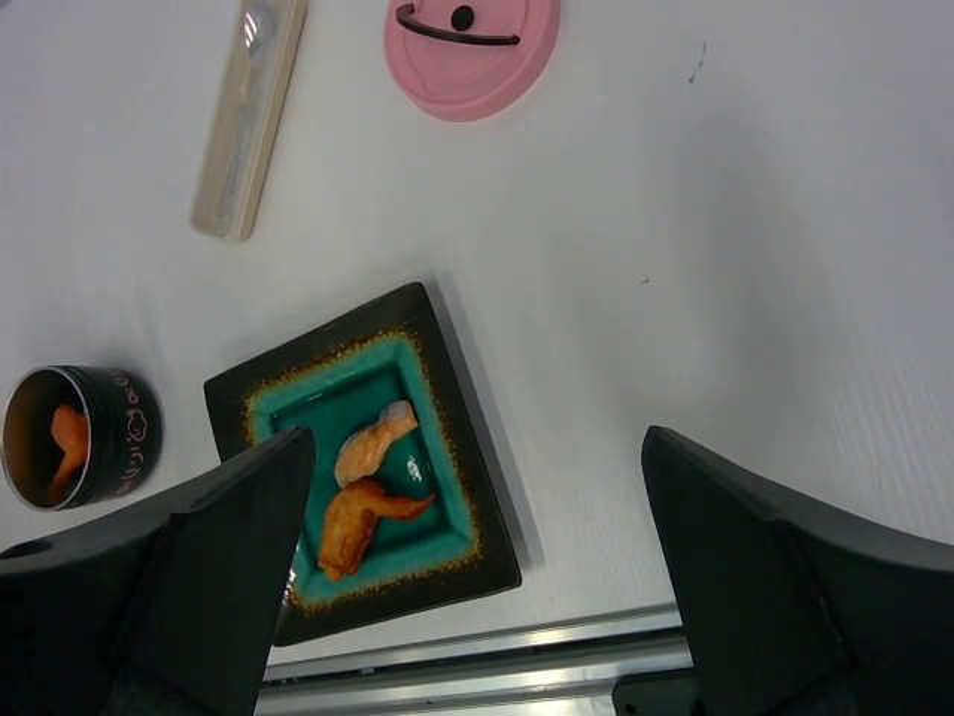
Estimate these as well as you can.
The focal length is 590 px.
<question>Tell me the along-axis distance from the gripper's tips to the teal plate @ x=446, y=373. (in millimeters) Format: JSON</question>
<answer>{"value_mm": 160}</answer>
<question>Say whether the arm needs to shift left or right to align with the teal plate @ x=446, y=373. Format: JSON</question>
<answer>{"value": "left"}</answer>
